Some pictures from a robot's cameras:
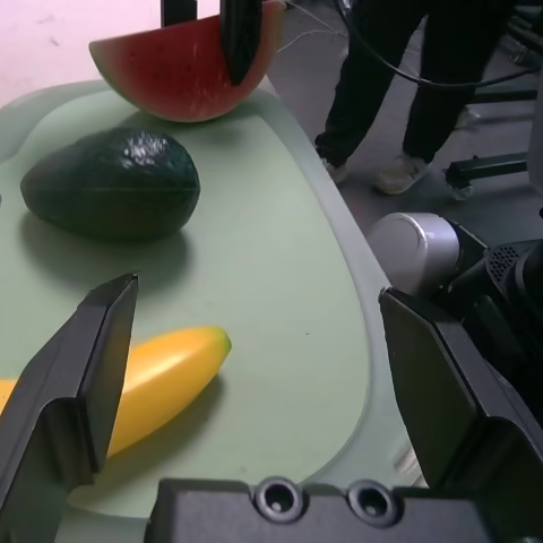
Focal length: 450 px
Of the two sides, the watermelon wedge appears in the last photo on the left.
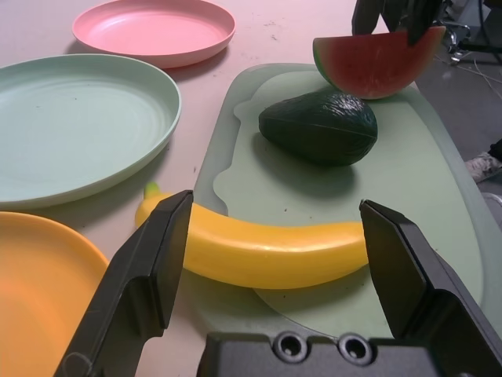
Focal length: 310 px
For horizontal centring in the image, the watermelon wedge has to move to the left.
